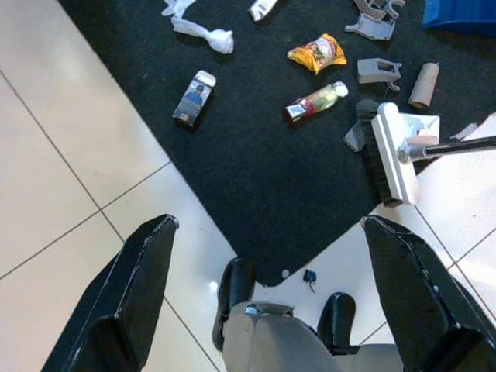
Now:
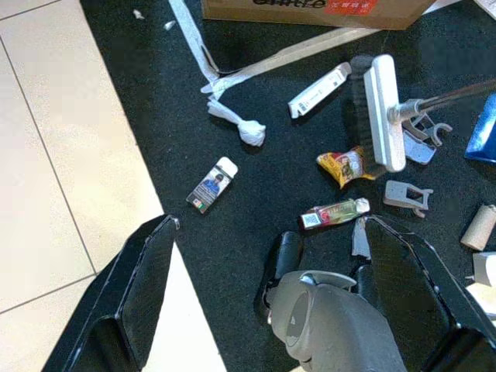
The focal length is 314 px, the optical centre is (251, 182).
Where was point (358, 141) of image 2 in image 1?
[322, 32]
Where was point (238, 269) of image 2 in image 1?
[238, 174]
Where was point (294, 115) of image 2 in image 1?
[256, 18]
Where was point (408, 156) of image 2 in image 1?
[369, 37]
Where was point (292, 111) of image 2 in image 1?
[254, 13]
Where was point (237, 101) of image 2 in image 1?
[199, 17]
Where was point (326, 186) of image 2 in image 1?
[302, 79]
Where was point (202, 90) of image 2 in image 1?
[163, 13]
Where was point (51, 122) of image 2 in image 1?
[20, 74]
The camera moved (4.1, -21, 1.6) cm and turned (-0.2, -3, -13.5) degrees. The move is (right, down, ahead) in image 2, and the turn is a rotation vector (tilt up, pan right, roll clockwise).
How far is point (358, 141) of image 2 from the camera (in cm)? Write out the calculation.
In image 1: (322, 32)
Lens distortion: small
Without the rotation = (322, 32) rotated by (0.2, 3, 13.5) degrees = (373, 51)
Shift in y = 51 - 141 = -90 px
Pixels from centre = 51 - 182 = -131 px
Depth = (focal length × move down - pixels from centre × move ahead) / shift = (314 × (-21) - (-131) × 1.6) / (-90) = (-6594 - (-209.6)) / (-90) = -6384.4 / (-90) = 70.9 cm
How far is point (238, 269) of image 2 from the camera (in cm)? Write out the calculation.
In image 1: (238, 174)
Lens distortion: small
Without the rotation = (238, 174) rotated by (0.2, 3, 13.5) degrees = (257, 172)
Shift in y = 172 - 269 = -97 px
Pixels from centre = 172 - 182 = -10 px
Depth = (focal length × move down - pixels from centre × move ahead) / shift = (314 × (-21) - (-10) × 1.6) / (-97) = (-6594 - (-16)) / (-97) = -6578 / (-97) = 67.8 cm
